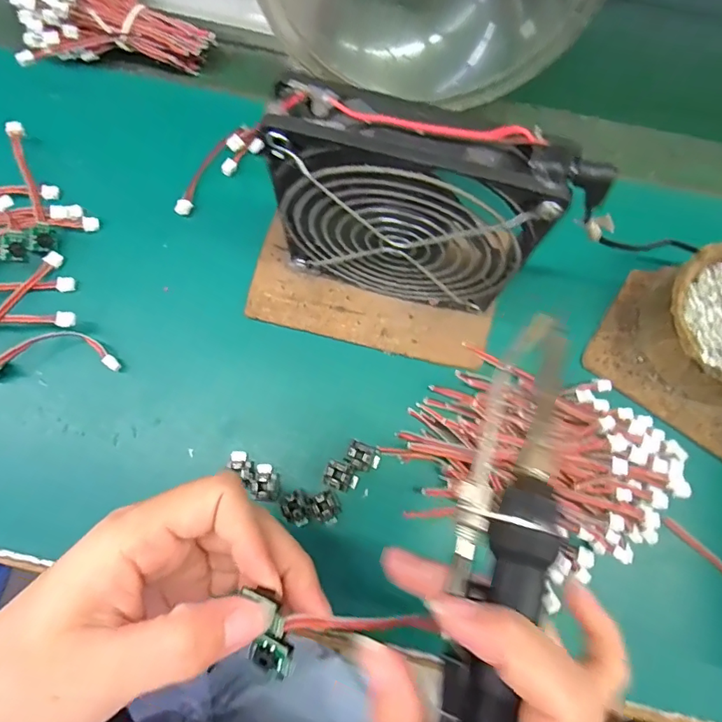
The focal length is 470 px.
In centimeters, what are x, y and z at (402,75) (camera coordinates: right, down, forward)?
(2.6, -18.2, 30.2)

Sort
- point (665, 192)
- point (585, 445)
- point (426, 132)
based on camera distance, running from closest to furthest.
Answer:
1. point (426, 132)
2. point (585, 445)
3. point (665, 192)

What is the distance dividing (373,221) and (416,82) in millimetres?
150

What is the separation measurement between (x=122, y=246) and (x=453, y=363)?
0.712 feet

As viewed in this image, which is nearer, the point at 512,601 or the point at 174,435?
the point at 512,601

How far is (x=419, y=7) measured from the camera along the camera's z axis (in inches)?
11.39

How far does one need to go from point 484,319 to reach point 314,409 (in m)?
0.12

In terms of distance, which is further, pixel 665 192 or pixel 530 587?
pixel 665 192

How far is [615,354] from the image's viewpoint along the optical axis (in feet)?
0.93

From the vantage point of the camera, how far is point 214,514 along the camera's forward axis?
16.5 centimetres

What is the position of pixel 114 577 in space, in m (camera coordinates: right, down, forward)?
(-0.079, 0.069, 0.152)

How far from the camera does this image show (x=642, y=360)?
0.28 metres

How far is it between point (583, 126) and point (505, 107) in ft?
0.18

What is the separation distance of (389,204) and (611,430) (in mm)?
164

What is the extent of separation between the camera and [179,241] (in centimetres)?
29.9

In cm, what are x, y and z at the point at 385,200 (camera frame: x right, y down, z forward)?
(1.0, -6.9, 20.2)

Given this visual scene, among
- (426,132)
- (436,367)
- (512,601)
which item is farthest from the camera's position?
(436,367)

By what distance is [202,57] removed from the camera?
317mm

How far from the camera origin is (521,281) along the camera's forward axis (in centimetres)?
29.9

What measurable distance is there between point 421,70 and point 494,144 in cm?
16.3

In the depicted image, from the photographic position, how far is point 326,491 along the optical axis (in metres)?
0.26

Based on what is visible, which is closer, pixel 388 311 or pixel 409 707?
pixel 409 707

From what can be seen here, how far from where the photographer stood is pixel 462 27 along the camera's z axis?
11.57 inches
